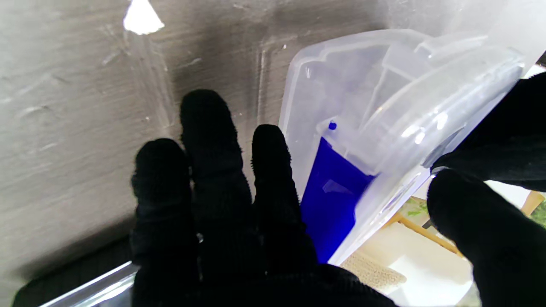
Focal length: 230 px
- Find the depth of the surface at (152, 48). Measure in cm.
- approx. 9.7 cm
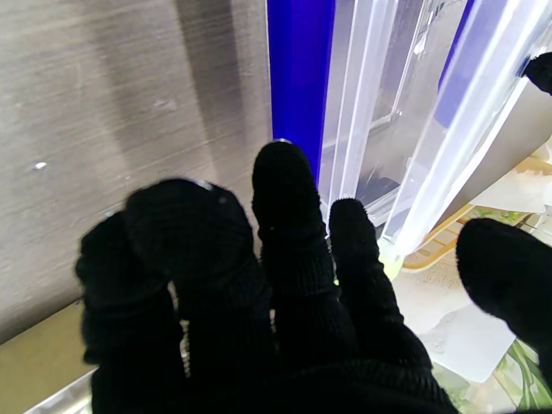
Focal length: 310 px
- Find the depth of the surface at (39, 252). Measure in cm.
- approx. 15.4 cm
